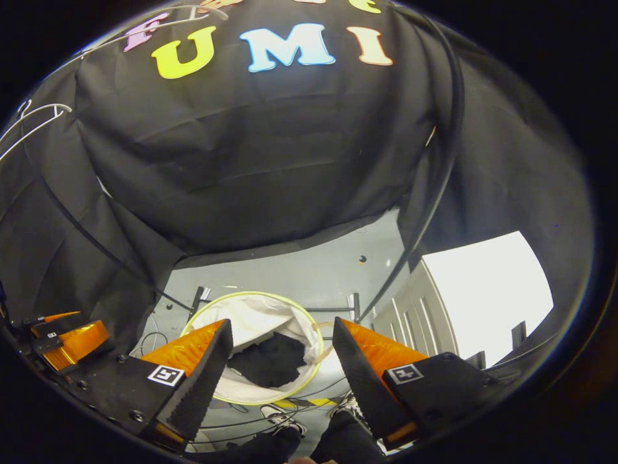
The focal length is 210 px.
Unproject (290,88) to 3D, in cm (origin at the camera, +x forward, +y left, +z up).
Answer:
(61.6, 4.9, 63.2)

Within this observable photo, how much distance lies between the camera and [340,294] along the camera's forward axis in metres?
1.02

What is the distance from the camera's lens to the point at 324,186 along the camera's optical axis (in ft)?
3.26

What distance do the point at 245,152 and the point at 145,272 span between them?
98.3 cm

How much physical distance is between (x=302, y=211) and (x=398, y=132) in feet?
2.26

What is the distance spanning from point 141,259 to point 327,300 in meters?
1.08

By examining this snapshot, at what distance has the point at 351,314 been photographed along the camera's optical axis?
0.93 meters

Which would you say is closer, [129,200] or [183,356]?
[183,356]

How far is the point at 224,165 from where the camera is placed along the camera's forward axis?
0.78 meters

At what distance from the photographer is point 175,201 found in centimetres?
81.2

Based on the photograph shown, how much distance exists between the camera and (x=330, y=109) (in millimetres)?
712

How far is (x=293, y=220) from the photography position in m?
1.10

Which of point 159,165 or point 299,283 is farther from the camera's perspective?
point 299,283

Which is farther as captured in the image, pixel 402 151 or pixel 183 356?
pixel 402 151

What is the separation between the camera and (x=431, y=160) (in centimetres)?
89.7

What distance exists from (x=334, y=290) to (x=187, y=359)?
3.334 ft

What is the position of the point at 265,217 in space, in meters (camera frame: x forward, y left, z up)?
(1.044, 0.223, 0.086)

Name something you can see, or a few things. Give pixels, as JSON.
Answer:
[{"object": "hamper", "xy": [248, 316]}, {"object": "empty white wire hanger", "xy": [23, 129]}]
